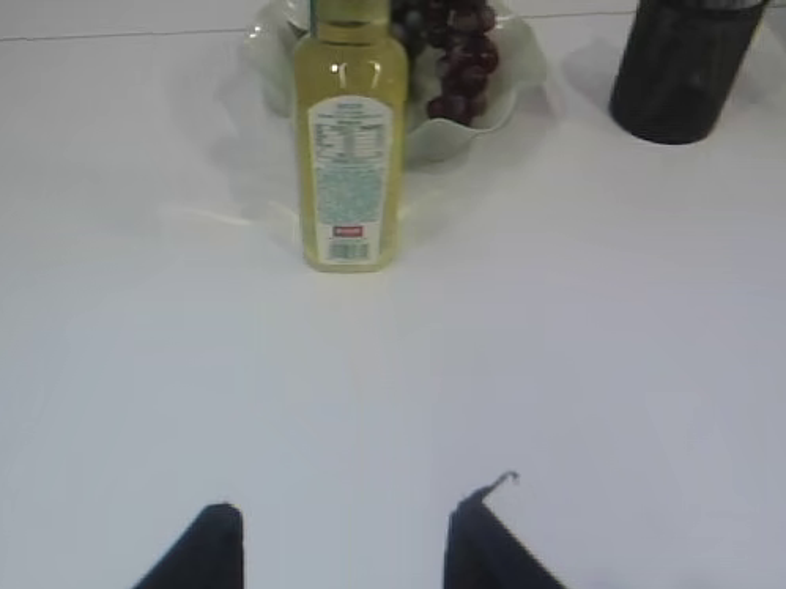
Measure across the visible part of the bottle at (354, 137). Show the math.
True size ≈ 5.9 cm
Endpoints: (295, 137), (404, 137)
Apparent size = 404 - 295 = 109 px
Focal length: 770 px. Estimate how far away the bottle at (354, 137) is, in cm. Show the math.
Depth = focal length · true size / apparent size = 770 · 5.9 / 109 = 41.7 cm
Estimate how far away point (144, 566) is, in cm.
36.7
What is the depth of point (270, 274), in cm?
49.0
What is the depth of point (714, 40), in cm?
51.5
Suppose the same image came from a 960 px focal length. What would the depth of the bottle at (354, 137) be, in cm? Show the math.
Depth = focal length · true size / apparent size = 960 · 5.9 / 109 = 52.0 cm
